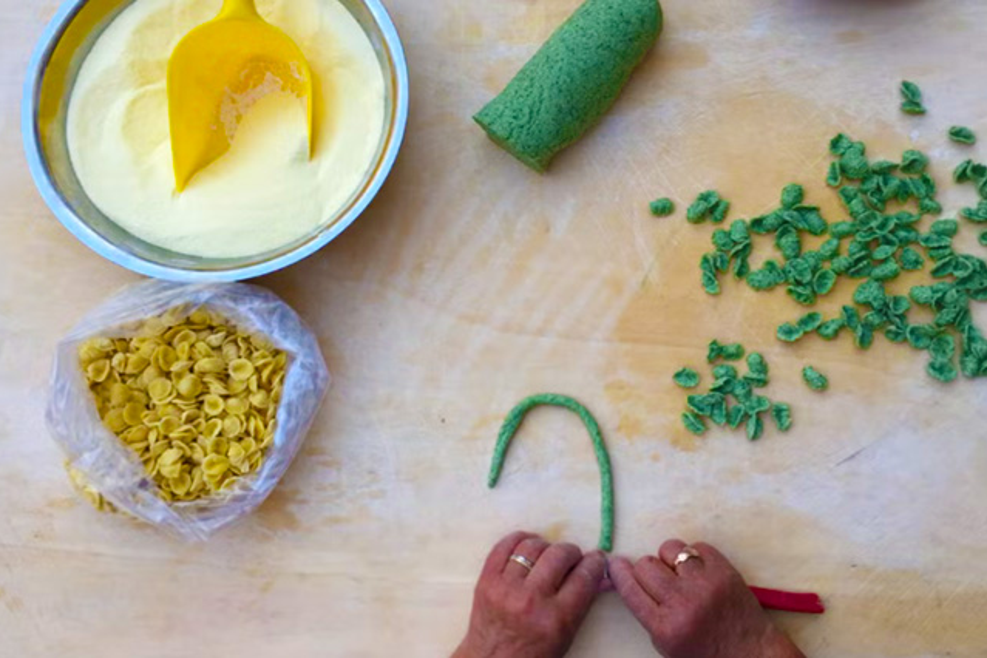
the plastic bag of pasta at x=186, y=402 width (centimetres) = 17.3
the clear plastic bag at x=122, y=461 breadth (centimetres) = 17.5
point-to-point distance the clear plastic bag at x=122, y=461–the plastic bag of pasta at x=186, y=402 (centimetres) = 5.8
